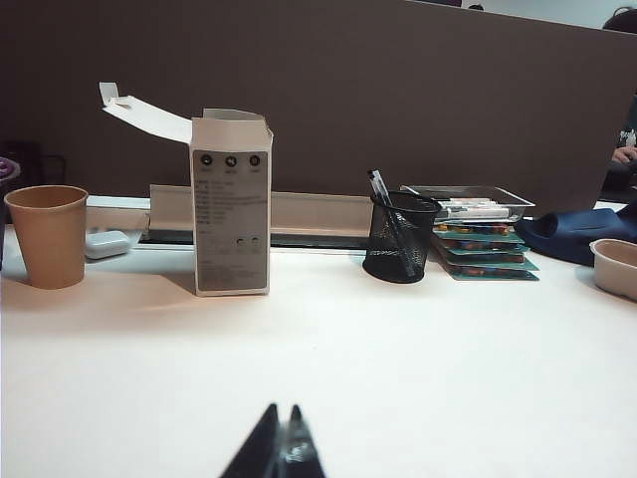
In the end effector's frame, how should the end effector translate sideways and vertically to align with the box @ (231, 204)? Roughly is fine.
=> 92 mm left / 112 mm down.
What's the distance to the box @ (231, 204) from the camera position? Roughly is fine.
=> 460 mm.
